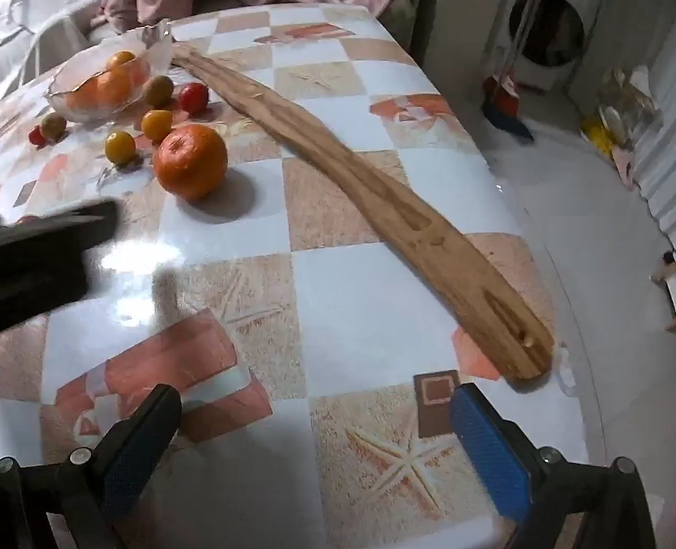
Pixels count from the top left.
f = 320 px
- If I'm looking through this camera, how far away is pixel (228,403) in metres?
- The estimated depth of pixel (228,403) from the camera is 0.109 meters.
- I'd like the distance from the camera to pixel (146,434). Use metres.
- Seen from the camera, pixel (146,434) lies at a depth of 0.075 meters.
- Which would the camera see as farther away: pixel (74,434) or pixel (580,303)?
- Of pixel (74,434) and pixel (580,303), the one sitting further away is pixel (580,303).
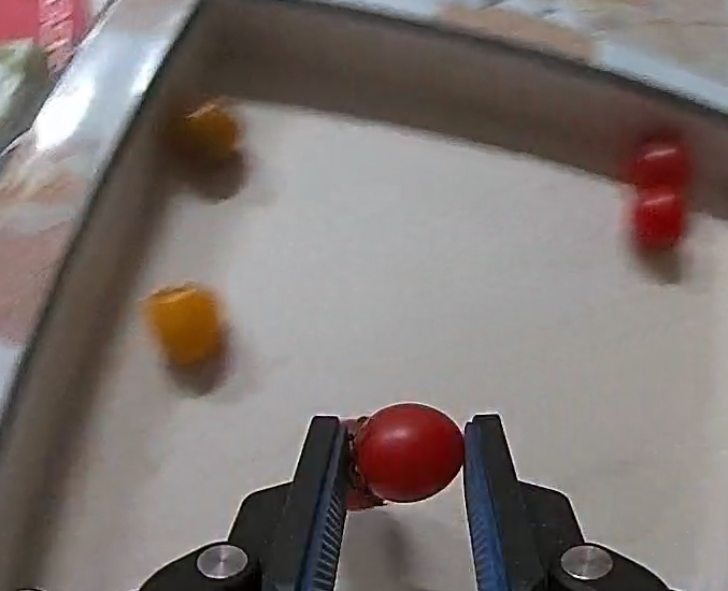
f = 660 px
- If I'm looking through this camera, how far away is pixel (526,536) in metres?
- The estimated depth of pixel (526,536) from the camera is 0.083 meters.
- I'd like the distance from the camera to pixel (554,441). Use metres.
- Seen from the camera, pixel (554,441) lies at a depth of 0.185 meters.
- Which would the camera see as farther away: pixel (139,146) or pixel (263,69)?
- Of pixel (139,146) and pixel (263,69), the one sitting further away is pixel (263,69).
